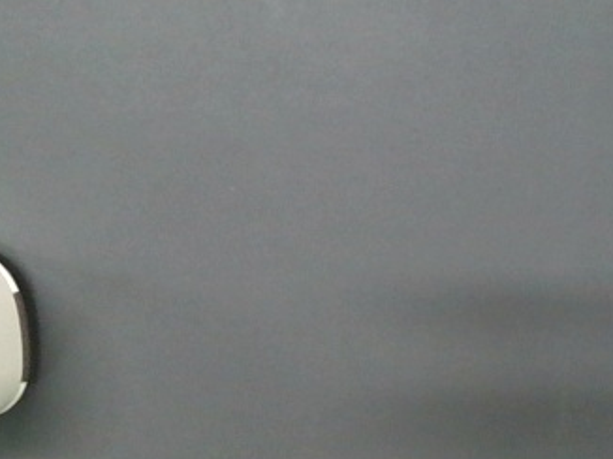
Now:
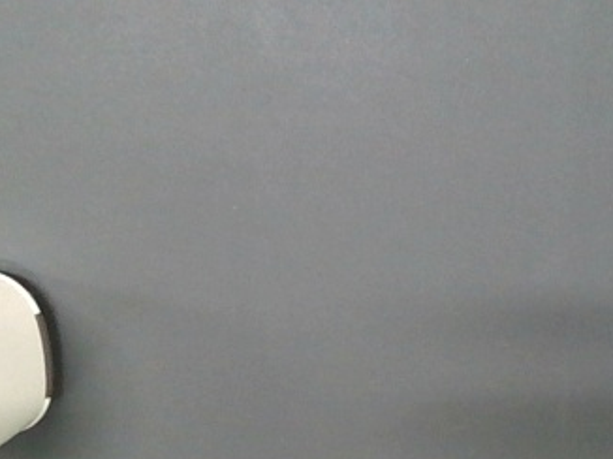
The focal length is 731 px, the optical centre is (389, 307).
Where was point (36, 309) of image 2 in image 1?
[14, 287]
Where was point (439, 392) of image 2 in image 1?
[437, 388]
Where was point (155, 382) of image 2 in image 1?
[139, 369]
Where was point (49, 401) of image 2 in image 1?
[25, 386]
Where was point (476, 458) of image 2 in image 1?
[472, 456]
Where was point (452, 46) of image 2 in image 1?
[470, 30]
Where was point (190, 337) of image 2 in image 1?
[179, 323]
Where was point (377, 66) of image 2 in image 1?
[390, 47]
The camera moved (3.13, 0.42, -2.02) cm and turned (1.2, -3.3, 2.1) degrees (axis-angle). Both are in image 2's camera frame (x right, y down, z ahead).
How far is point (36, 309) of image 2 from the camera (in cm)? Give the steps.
Match in image 1: (14, 287)
Lens distortion: small
Without the rotation = (14, 287) rotated by (-1.2, 3.3, -2.1) degrees = (66, 315)
Parallax in x = 66 - 36 = 30 px
Pixels from centre = 66 - 389 = -323 px
Depth = (focal length * move right - pixels from centre * move ahead) / parallax = (731 * 3.13 - (-323) * (-2.02)) / 30 = (2288.03 - 652.46) / 30 = 1635.57 / 30 = 54.5 cm
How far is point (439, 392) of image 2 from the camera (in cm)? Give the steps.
Match in image 1: (437, 388)
Lens distortion: small
Without the rotation = (437, 388) rotated by (-1.2, 3.3, -2.1) degrees = (483, 401)
Parallax in x = 483 - 439 = 44 px
Pixels from centre = 483 - 389 = 94 px
Depth = (focal length * move right - pixels from centre * move ahead) / parallax = (731 * 3.13 - 94 * (-2.02)) / 44 = (2288.03 - (-189.88)) / 44 = 2477.91 / 44 = 56.3 cm
